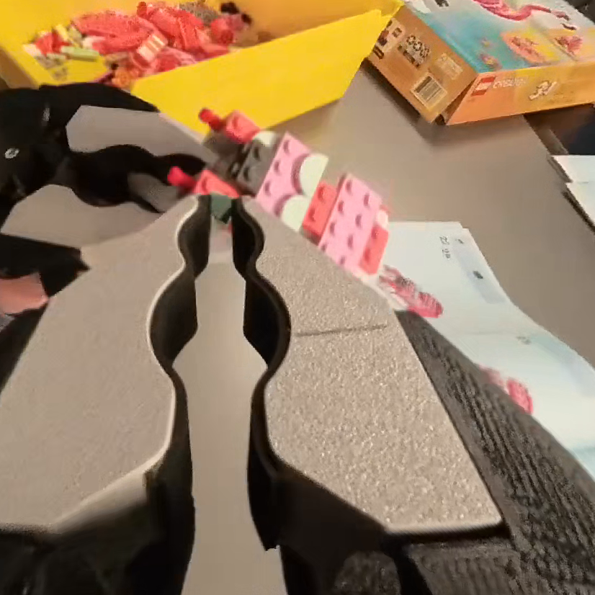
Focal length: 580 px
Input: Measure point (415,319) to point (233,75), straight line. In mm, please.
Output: They're about 332 millimeters apart.
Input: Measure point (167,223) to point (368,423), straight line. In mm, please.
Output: They're about 60 millimeters apart.
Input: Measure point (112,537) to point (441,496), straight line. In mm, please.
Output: They're about 39 millimeters apart.
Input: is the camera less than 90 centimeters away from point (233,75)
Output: Yep
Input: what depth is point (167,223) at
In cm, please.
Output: Close to 11.5 centimeters.
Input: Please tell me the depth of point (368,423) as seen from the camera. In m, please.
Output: Around 0.079 meters.
